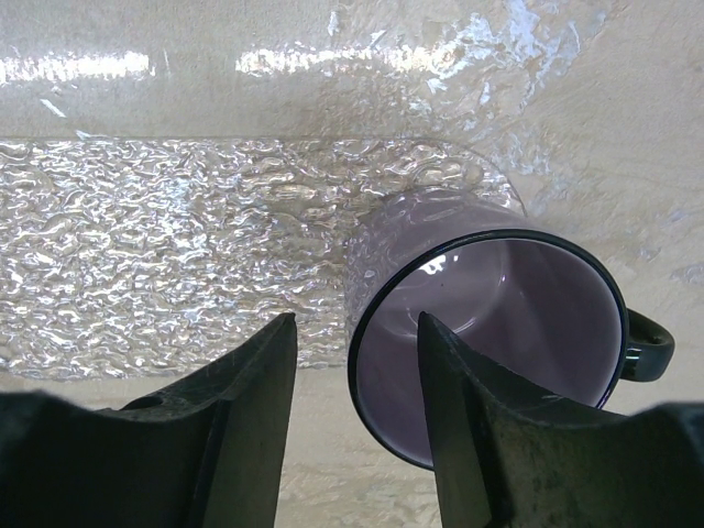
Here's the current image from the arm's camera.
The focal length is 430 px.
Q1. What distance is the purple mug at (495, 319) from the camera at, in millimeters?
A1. roughly 205 millimeters

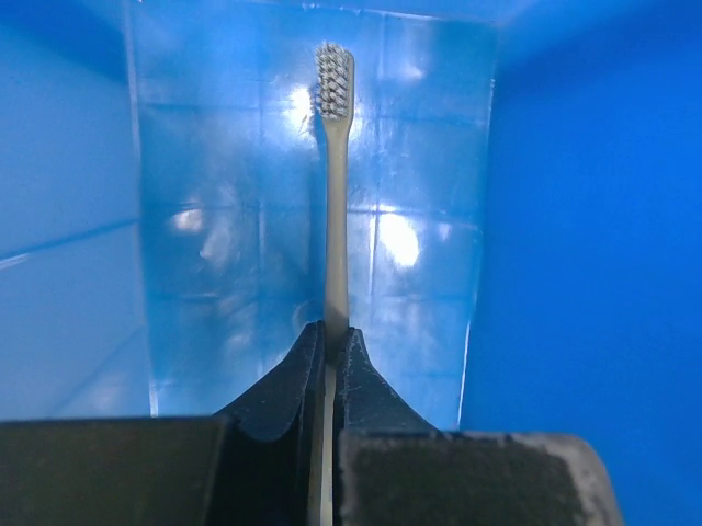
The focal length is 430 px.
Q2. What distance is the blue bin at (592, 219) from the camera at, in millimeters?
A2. roughly 104 millimeters

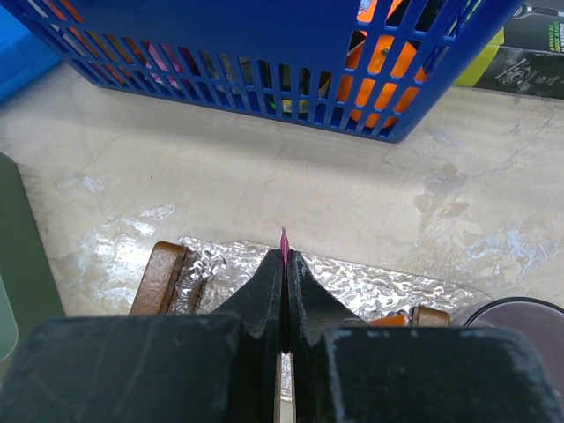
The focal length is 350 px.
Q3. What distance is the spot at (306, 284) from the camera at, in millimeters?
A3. roughly 103 millimeters

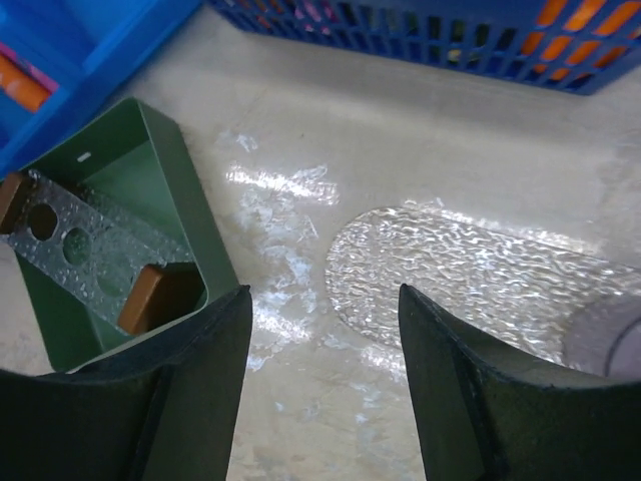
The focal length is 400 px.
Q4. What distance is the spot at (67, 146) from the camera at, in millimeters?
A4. roughly 368 millimeters

